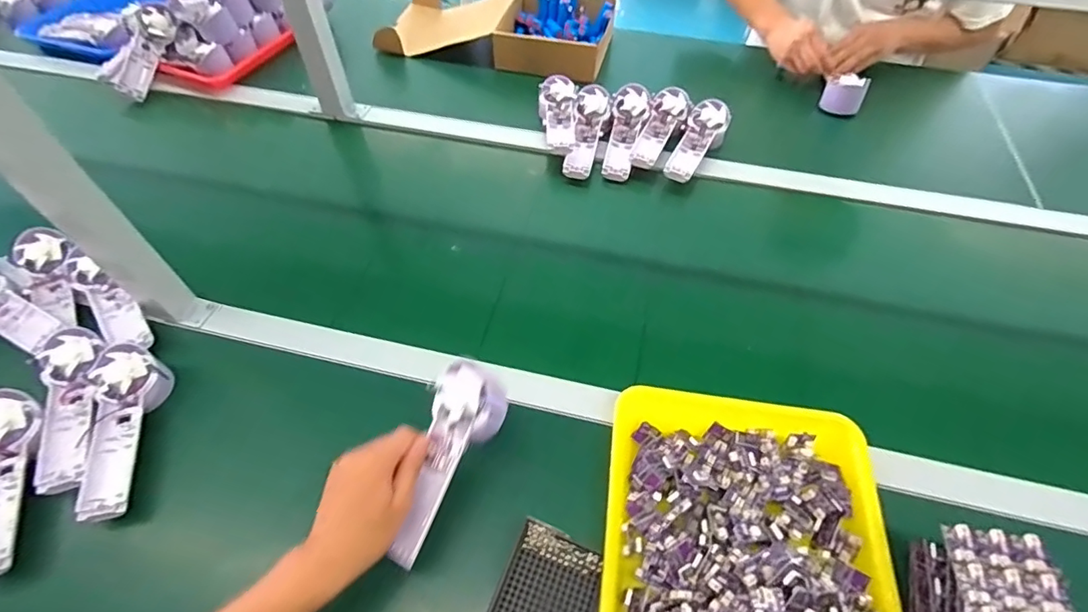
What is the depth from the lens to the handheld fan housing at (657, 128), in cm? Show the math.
Edge pixels: (677, 87), (645, 169)
True size across the line of sight ~ 14.2 cm
Size in the image = sqrt((677 - 645)**2 + (169 - 87)**2) = 88 px
Focal length ~ 520 px
Depth = focal length * true size / size in the image = 520 * 14.2 / 88 = 83.9 cm
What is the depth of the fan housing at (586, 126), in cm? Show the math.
Edge pixels: (597, 84), (577, 180)
True size across the line of sight ~ 15.7 cm
Size in the image = sqrt((597 - 577)**2 + (180 - 84)**2) = 98 px
Depth = focal length * true size / size in the image = 520 * 15.7 / 98 = 83.3 cm
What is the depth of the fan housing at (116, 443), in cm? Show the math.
Edge pixels: (142, 349), (77, 521)
True size across the line of sight ~ 19.0 cm
Size in the image = sqrt((142 - 77)**2 + (521 - 349)**2) = 184 px
Depth = focal length * true size / size in the image = 520 * 19.0 / 184 = 53.7 cm
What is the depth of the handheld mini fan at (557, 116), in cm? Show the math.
Edge pixels: (557, 74), (557, 148)
True size across the line of sight ~ 11.9 cm
Size in the image = 148 - 74 = 74 px
Depth = focal length * true size / size in the image = 520 * 11.9 / 74 = 83.6 cm
